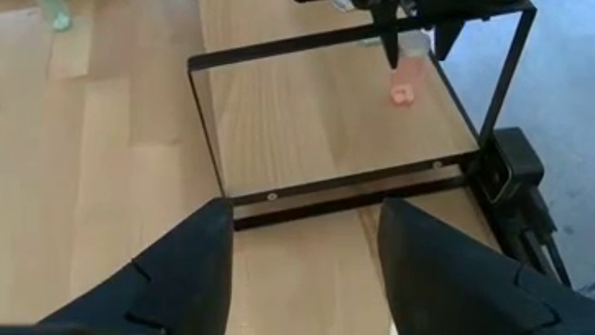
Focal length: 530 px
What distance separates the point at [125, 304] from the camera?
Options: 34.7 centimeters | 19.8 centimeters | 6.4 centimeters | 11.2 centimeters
6.4 centimeters
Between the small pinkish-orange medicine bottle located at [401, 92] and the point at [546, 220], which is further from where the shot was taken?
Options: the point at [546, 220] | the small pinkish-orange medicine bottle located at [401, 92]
the small pinkish-orange medicine bottle located at [401, 92]
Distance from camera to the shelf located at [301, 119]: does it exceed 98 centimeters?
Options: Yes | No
No
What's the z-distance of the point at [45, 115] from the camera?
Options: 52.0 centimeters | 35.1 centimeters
52.0 centimeters
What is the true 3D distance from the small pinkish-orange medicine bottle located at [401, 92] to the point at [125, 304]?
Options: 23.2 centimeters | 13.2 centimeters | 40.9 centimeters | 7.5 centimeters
40.9 centimeters
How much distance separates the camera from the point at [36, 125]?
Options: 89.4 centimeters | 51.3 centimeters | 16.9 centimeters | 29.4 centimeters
51.3 centimeters
